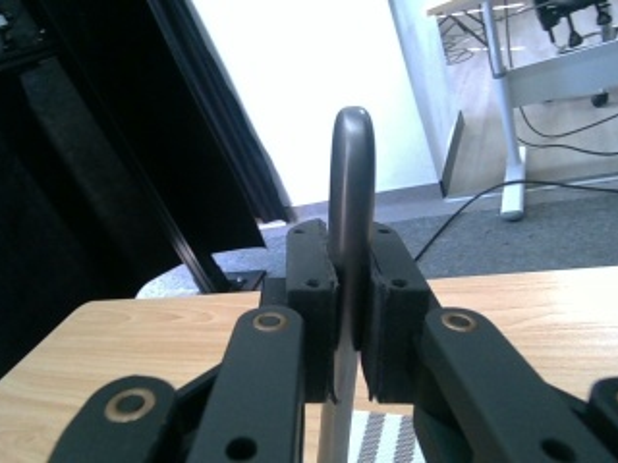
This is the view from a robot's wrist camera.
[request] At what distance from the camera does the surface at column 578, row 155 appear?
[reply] Roughly 1.57 meters
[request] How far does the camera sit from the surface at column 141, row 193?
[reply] Roughly 1.51 meters
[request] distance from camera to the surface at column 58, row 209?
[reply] Roughly 1.33 meters
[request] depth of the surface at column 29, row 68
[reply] Roughly 1.27 meters
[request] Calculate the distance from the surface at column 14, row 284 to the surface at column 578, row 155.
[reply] Roughly 1.95 meters
